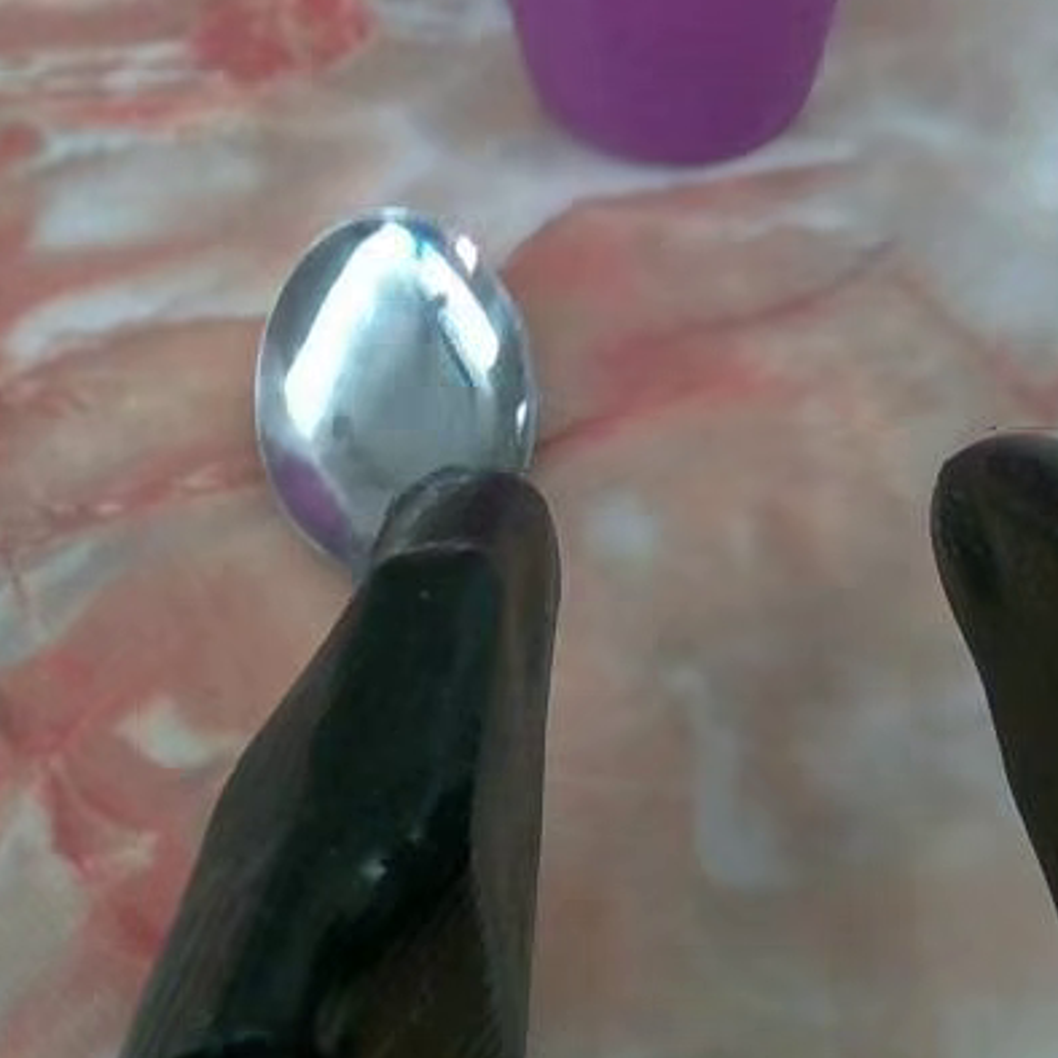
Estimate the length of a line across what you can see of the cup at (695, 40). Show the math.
Actual size ~ 5.2 cm
Edge pixels: (519, 40), (825, 40)
Size in the image = 825 - 519 = 306 px
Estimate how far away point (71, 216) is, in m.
0.207
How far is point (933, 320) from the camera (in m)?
0.182
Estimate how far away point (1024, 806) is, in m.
0.091
